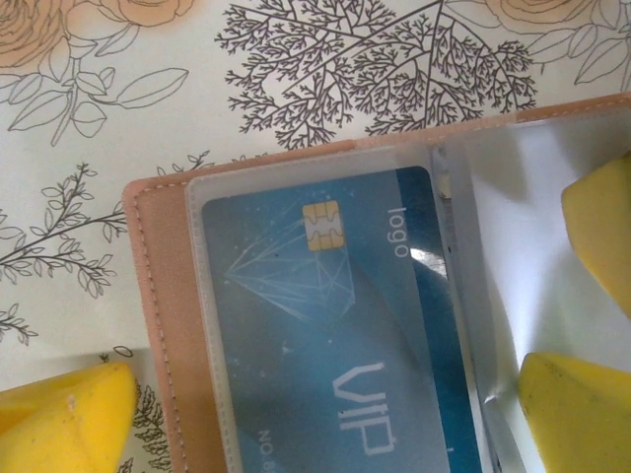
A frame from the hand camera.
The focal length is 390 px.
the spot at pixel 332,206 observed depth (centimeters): 9.1
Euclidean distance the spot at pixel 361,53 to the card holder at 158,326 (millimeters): 90
